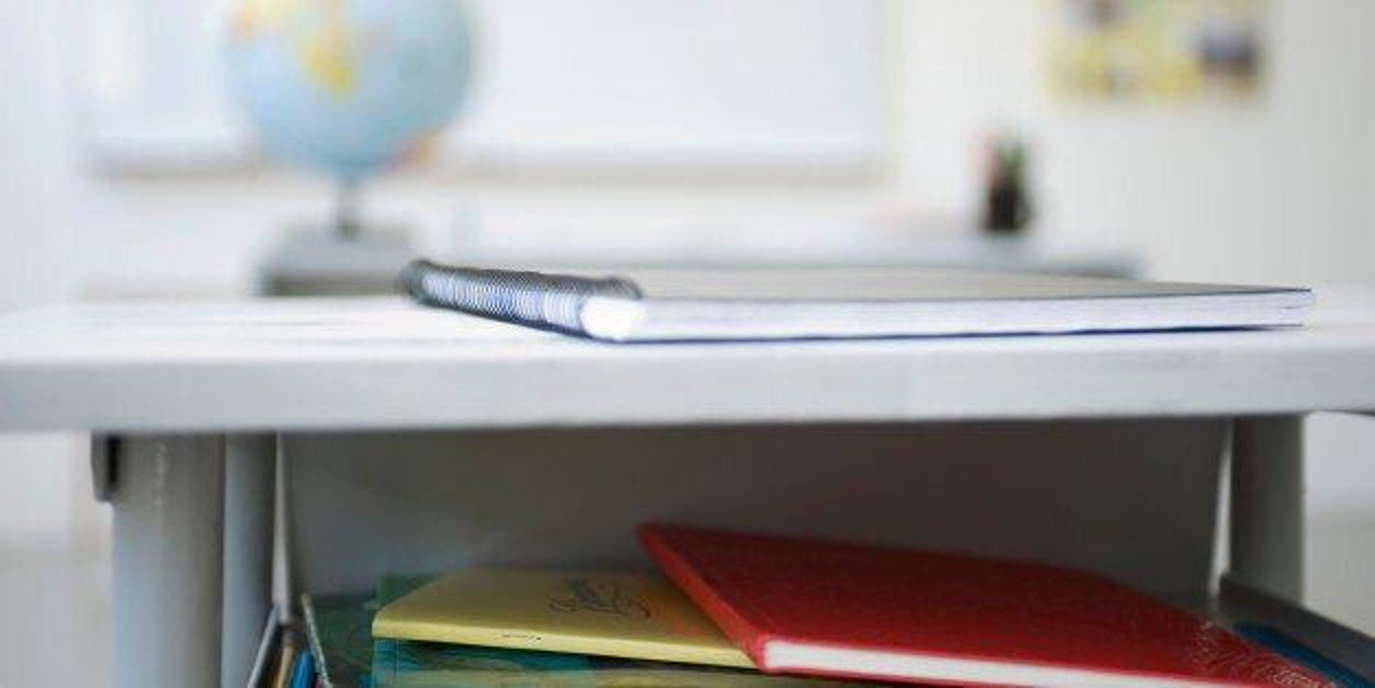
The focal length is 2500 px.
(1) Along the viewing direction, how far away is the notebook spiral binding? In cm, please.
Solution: 76.1
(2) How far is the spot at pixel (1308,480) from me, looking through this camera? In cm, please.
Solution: 95.0
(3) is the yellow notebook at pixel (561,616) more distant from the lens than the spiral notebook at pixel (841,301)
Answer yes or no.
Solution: yes
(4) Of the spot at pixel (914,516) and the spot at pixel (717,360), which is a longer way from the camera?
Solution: spot at pixel (914,516)
